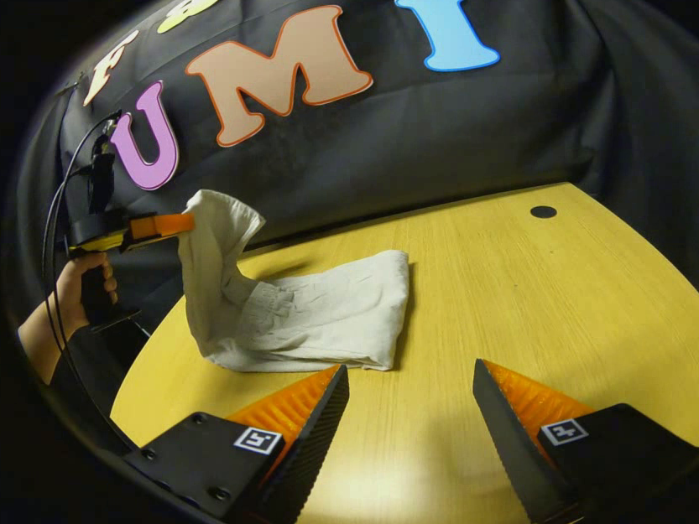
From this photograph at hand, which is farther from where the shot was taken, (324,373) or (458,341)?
(458,341)

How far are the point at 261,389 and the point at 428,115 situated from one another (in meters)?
0.534

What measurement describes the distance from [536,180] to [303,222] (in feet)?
1.670

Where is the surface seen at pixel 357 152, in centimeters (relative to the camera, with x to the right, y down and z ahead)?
(0.8, -23.5, 47.1)

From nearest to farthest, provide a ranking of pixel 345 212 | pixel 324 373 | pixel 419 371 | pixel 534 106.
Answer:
pixel 324 373, pixel 419 371, pixel 534 106, pixel 345 212

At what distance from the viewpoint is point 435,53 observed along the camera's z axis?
0.311 metres

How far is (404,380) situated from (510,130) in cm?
47.6

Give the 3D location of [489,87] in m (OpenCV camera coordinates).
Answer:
(0.221, -0.347, 0.323)

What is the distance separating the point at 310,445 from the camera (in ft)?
0.260

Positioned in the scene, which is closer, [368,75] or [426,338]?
[426,338]

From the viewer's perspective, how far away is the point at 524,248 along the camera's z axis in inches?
12.60

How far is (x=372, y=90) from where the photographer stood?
38.6 centimetres

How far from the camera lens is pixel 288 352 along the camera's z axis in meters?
0.307

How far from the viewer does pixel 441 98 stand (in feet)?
1.186

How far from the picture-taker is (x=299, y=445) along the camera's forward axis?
0.072 meters

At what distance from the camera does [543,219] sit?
355 mm

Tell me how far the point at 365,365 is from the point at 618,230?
1.444 feet

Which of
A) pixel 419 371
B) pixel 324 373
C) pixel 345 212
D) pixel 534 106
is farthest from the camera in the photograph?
pixel 345 212

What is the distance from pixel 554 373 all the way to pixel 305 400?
0.698 ft

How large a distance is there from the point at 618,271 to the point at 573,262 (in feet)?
0.226

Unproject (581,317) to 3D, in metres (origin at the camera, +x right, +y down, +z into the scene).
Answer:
(0.237, 0.070, 0.197)

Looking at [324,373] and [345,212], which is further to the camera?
[345,212]

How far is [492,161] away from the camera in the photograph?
40.6 cm
